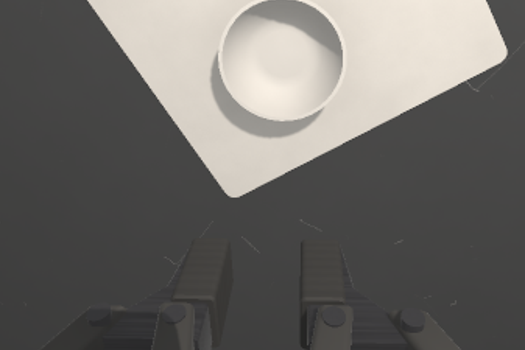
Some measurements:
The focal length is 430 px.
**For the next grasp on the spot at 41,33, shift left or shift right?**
Left.

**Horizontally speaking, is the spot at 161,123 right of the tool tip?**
No.

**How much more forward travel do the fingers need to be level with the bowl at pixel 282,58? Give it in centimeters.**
26.3 centimeters.

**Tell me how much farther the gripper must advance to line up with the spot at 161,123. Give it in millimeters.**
266 millimeters.

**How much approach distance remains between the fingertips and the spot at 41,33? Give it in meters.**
0.269 meters.

